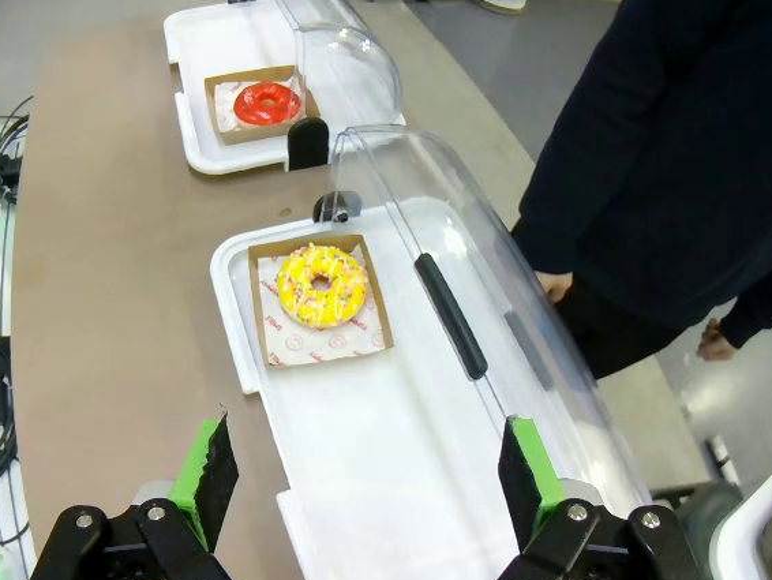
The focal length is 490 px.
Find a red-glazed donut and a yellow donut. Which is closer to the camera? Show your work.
Red-glazed donut: pixel (266, 104), depth ≈ 64.2 cm
Yellow donut: pixel (318, 309), depth ≈ 49.6 cm
Compare the depths: 49.6 < 64.2
Answer: yellow donut
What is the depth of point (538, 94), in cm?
235.1
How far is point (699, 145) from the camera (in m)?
0.36
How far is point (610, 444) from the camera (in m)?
0.32
